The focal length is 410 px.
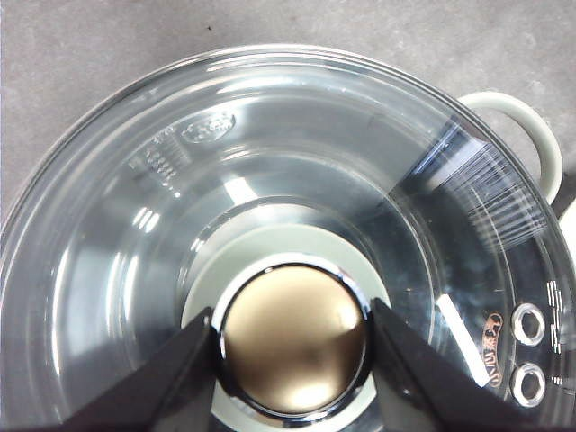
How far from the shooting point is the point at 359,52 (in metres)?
0.337

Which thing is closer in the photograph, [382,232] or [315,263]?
[315,263]

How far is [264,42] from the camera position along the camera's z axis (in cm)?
33.4

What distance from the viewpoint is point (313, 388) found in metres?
0.108

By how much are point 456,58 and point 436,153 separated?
183 mm

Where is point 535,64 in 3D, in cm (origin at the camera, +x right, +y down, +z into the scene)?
(19.9, -12.7, 34.5)

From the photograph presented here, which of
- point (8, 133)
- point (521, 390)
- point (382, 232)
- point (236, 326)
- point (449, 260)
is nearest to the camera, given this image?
point (236, 326)

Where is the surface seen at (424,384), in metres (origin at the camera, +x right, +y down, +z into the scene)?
(0.024, 0.033, 0.080)

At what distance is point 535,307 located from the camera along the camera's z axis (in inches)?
7.04

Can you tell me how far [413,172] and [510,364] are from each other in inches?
3.99

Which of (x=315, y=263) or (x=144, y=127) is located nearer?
(x=315, y=263)

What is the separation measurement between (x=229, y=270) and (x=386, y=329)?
5.2cm

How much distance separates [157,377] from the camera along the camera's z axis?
0.083 metres

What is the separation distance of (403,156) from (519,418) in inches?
6.30

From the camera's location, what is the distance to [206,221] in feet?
0.829

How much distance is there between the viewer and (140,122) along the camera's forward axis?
0.181 metres

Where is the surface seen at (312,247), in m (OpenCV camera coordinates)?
(0.004, 0.011, 0.134)

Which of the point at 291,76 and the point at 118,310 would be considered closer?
the point at 291,76

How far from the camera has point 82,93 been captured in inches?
12.62

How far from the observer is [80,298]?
7.95 inches

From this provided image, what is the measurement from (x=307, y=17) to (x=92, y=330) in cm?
28.0

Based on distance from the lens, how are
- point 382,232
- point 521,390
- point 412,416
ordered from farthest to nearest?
point 382,232, point 521,390, point 412,416

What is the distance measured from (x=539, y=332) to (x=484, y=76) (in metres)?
0.238
